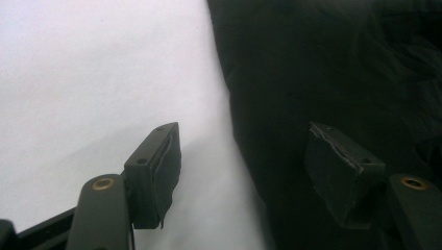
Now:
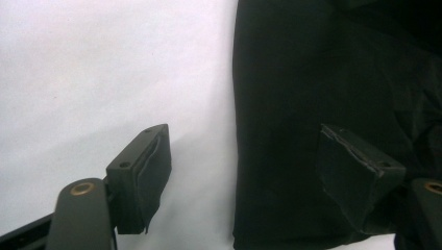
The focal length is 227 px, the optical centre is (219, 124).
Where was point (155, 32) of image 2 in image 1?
[108, 79]
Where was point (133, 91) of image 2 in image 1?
[79, 146]
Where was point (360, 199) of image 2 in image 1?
on the gripper
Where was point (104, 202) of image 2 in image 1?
on the gripper
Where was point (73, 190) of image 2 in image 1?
on the gripper
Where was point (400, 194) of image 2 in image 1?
on the gripper
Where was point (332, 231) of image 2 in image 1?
out of view
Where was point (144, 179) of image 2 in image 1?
on the gripper
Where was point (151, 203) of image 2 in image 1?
on the gripper
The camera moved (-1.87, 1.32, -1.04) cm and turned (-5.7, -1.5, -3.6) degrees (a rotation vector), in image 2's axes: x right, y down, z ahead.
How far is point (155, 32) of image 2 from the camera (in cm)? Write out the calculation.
In image 1: (108, 79)
Lens distortion: small
With the camera's turn undone = (108, 79) rotated by (5.7, 1.5, 3.6) degrees = (116, 49)
Shift in x = 116 - 155 = -39 px
Pixels from centre = 116 - 219 = -103 px
Depth = (focal length * move right - pixels from centre * move ahead) / shift = (227 * (-1.87) - (-103) * (-1.04)) / (-39) = (-424.49 - 107.12) / (-39) = -531.61 / (-39) = 13.6 cm
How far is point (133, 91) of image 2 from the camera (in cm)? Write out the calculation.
In image 1: (79, 146)
Lens distortion: small
With the camera's turn undone = (79, 146) rotated by (5.7, 1.5, 3.6) degrees = (87, 115)
Shift in x = 87 - 133 = -46 px
Pixels from centre = 87 - 219 = -132 px
Depth = (focal length * move right - pixels from centre * move ahead) / shift = (227 * (-1.87) - (-132) * (-1.04)) / (-46) = (-424.49 - 137.28) / (-46) = -561.77 / (-46) = 12.2 cm
